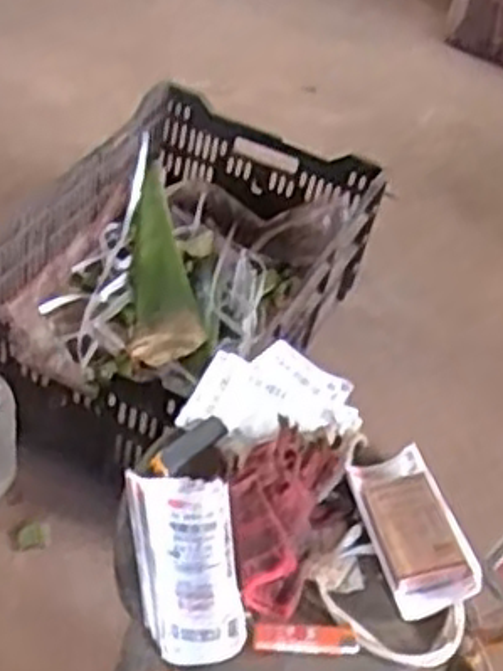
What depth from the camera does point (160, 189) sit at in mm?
1607

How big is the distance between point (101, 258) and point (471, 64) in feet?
4.516

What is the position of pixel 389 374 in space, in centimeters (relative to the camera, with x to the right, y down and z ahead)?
(20.5, 5.7, 149.8)

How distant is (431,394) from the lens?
1.487 meters

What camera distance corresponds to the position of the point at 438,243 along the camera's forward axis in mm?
1854

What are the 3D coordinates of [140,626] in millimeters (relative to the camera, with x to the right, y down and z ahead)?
(-87, 225, 760)

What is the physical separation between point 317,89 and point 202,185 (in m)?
0.706

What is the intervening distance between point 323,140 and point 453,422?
0.847 meters

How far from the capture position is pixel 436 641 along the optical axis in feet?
2.593

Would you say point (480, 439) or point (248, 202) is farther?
point (248, 202)

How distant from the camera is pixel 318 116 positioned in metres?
2.134

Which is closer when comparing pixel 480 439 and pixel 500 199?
pixel 480 439

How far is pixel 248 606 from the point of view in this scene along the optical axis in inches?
30.46

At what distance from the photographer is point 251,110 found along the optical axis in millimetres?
2137

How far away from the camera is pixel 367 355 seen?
151.6 cm

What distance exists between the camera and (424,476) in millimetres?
858

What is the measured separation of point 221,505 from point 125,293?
2.372 feet

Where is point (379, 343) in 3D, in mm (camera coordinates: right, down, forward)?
(196, 12, 1540)

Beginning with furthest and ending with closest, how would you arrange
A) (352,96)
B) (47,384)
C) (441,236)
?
1. (352,96)
2. (441,236)
3. (47,384)

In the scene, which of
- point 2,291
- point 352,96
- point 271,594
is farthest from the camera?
point 352,96

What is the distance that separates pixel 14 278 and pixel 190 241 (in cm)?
32.9

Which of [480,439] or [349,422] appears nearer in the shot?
[349,422]

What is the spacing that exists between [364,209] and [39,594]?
72.9 centimetres
